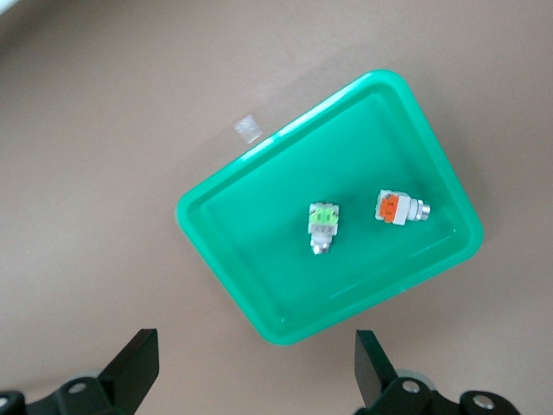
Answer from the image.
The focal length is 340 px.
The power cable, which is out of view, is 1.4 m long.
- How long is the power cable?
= The power cable is 1.4 m long.
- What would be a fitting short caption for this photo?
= Two small connector-like parts in a tray
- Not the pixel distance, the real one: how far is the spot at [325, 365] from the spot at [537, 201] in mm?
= 373
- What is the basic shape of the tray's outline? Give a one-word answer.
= Rectangle
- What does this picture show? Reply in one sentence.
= A green tray holding two small white parts with metal ends, one with a green section and one with an orange section, sits on a beige surface with black gripper fingers at the bottom edge.
